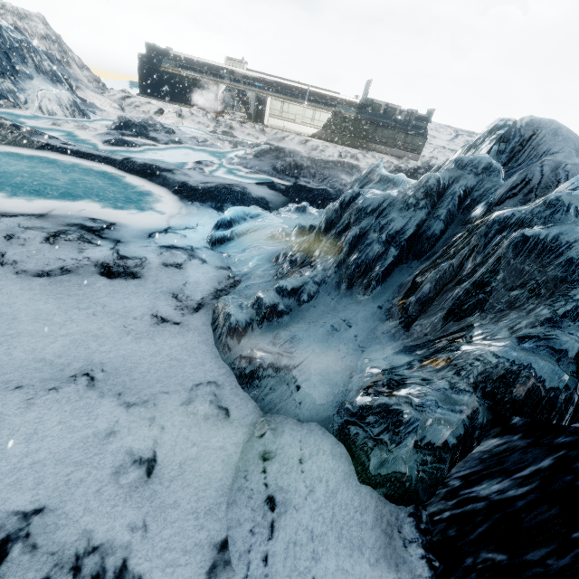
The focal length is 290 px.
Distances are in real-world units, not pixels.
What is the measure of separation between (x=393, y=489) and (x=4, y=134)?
20185 mm

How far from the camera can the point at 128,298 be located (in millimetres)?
6484

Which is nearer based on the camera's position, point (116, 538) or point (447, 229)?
point (116, 538)

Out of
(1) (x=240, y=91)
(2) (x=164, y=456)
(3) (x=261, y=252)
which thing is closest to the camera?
(2) (x=164, y=456)

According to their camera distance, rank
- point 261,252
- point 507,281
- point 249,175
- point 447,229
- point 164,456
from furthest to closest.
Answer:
point 249,175, point 261,252, point 447,229, point 164,456, point 507,281

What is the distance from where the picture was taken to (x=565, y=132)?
554 cm

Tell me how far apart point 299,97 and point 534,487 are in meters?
45.9

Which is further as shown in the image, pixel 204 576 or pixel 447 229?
pixel 447 229

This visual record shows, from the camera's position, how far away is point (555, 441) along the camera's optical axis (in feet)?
8.04

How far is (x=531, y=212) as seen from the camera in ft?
12.4

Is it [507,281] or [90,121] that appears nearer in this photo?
[507,281]

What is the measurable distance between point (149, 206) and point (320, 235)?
843 centimetres

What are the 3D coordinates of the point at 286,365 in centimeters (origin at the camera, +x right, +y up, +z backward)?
(-5, -127, -488)

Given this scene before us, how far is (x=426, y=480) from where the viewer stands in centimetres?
335

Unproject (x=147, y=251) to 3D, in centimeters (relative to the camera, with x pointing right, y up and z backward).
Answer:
(-393, 106, -799)

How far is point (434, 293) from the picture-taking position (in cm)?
446

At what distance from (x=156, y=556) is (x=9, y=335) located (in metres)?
4.58

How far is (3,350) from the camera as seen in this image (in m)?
4.89

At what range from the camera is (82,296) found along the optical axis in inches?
248

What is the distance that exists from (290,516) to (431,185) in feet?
18.7

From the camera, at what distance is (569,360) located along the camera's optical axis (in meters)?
2.91

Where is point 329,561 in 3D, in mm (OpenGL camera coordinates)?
(447, -3021, -3217)

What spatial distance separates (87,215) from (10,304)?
16.0 ft
